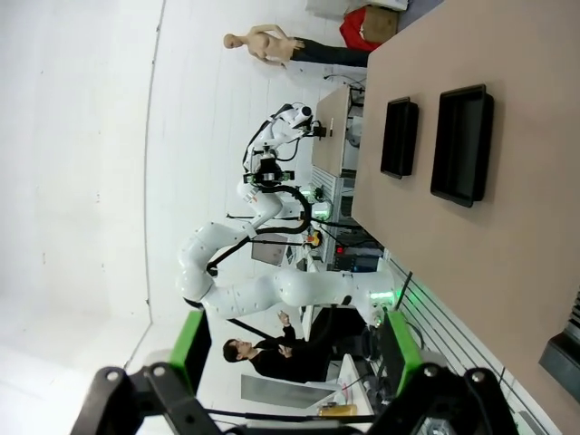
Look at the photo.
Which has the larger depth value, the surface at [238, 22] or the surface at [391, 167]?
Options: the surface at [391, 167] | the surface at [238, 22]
the surface at [238, 22]

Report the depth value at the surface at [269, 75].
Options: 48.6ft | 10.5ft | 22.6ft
10.5ft

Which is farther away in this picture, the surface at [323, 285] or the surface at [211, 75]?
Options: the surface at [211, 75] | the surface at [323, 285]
the surface at [211, 75]

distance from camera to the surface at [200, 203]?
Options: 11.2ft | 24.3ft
11.2ft

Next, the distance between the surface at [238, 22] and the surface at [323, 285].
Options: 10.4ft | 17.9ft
10.4ft

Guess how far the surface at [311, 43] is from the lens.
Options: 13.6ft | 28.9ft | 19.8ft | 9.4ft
9.4ft

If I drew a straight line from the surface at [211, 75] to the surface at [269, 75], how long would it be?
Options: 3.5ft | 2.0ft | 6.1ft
2.0ft

